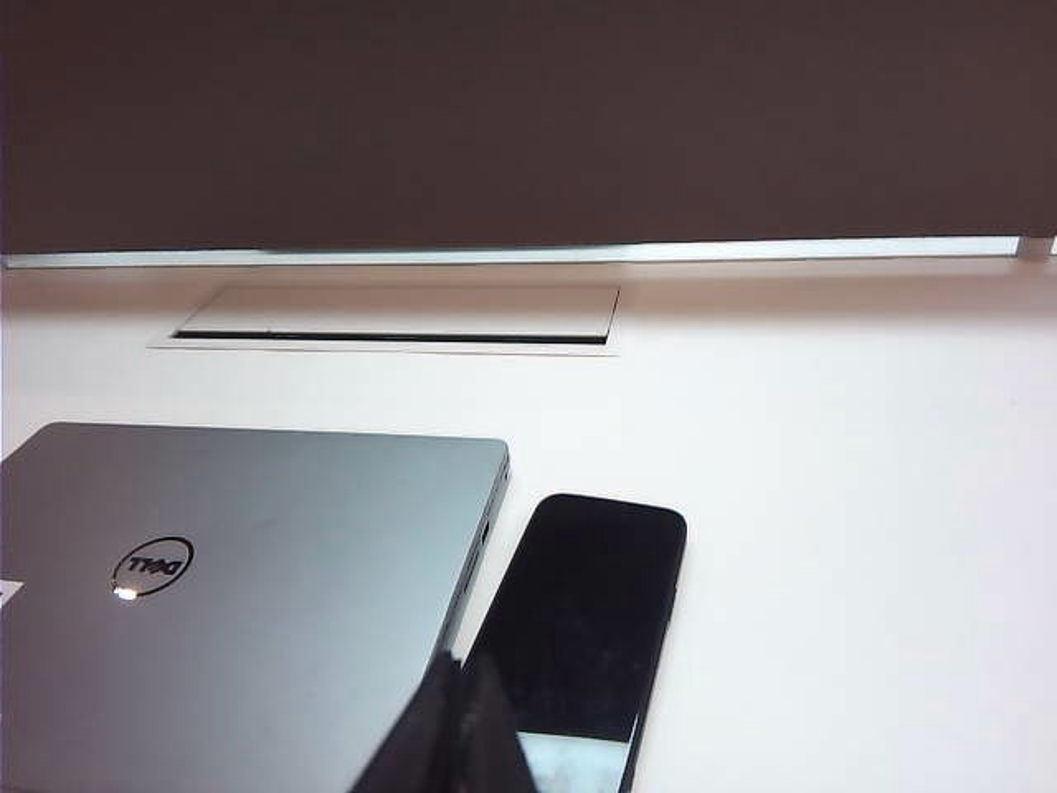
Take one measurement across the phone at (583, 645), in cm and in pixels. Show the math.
True size ≈ 7.9 cm
Opposite edges: (484, 622), (656, 662)
Size in pixels = √((656 - 484)² + (662 - 622)²) = 177 px
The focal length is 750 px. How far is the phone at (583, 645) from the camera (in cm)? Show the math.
Depth = focal length · true size / size in pixels = 750 · 7.9 / 177 = 33.5 cm
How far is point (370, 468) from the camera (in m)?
0.43
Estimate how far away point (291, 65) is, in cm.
59.7
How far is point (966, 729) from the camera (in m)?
0.29
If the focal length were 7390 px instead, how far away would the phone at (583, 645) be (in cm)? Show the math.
Depth = focal length · true size / size in pixels = 7390 · 7.9 / 177 = 329.8 cm
